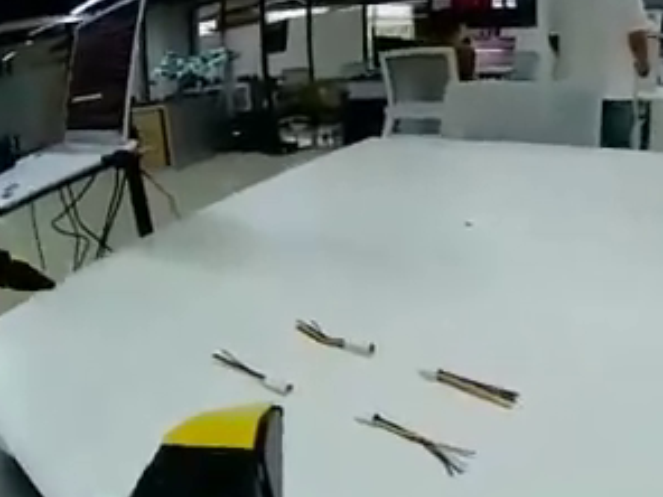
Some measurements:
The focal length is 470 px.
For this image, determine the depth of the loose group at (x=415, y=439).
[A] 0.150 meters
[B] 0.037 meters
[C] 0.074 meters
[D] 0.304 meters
[D] 0.304 meters
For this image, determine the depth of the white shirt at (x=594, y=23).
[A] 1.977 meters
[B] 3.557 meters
[A] 1.977 meters
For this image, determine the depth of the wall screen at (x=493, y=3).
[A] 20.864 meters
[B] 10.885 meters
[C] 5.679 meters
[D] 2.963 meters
[D] 2.963 meters
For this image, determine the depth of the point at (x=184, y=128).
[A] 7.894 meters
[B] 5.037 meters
[B] 5.037 meters
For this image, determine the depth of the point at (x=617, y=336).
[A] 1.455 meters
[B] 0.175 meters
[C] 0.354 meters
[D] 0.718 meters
[C] 0.354 meters
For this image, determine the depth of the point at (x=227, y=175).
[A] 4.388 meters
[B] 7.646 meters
[A] 4.388 meters
